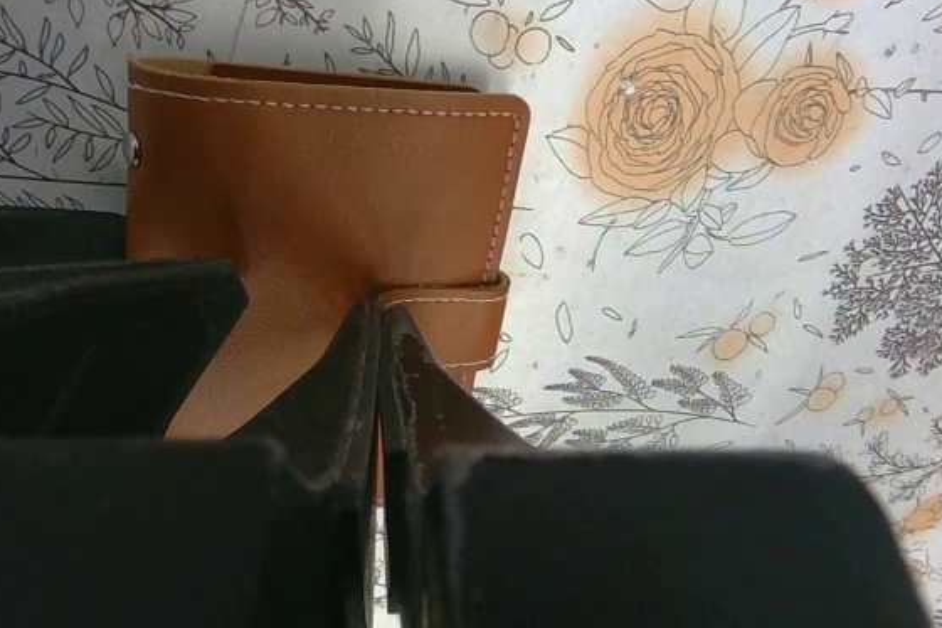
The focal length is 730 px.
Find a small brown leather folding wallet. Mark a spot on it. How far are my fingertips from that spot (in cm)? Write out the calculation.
Where the fingertips would meet: pixel (381, 322), depth ≈ 14.9 cm
Small brown leather folding wallet: pixel (327, 177), depth ≈ 14.0 cm
Ahead = object depth - fingertip depth = 14.0 - 14.9 = -0.9 cm
Right of the fingertips ≈ -1.0 cm
Down from the fingertips ≈ -2.9 cm
Straight-line distance = sqrt(ahead^2 + right^2 + down^2) = sqrt((-0.9)^2 + (-1.0)^2 + (-2.9)^2) = 3.2 cm
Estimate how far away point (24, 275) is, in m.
0.10
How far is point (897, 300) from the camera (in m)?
0.22
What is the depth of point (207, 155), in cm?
13.4
